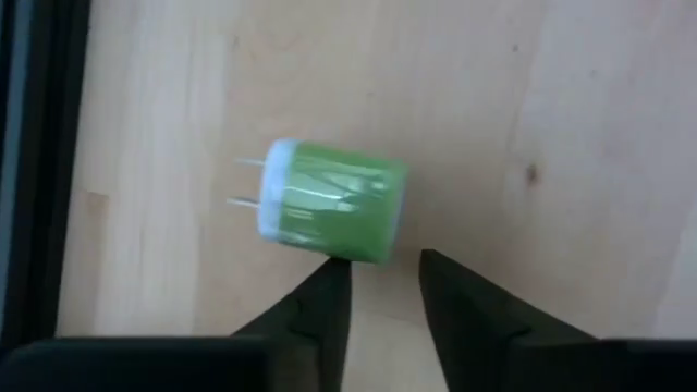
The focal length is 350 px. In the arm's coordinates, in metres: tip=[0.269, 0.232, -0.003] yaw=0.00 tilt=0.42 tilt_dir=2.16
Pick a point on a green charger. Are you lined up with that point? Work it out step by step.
Green charger: pixel (328, 206)
Spot straight below the gripper: (383, 261)
Offset right in the picture ≈ -0.008 m
Offset up in the picture ≈ 0.017 m
Picture right, in the arm's axes = (cos(yaw), sin(yaw)) = (cos(0.00), sin(0.00)) = (1.000, 0.000)
Picture up, in the arm's axes = (-sin(yaw), cos(yaw)) = (0.000, 1.000)
Move = offset right * picture right + offset up * picture up = -0.008 * (1.000, 0.000) + 0.017 * (0.000, 1.000) = (-0.008, 0.017) m
Goal = tip + move = (0.269, 0.232) + (-0.008, 0.017) = (0.261, 0.249) m
Distance to move = sqrt((-0.008)^2 + 0.017^2) = 0.019 m
Lined up (within 0.02 m)? 0.019 < 0.02, so yes
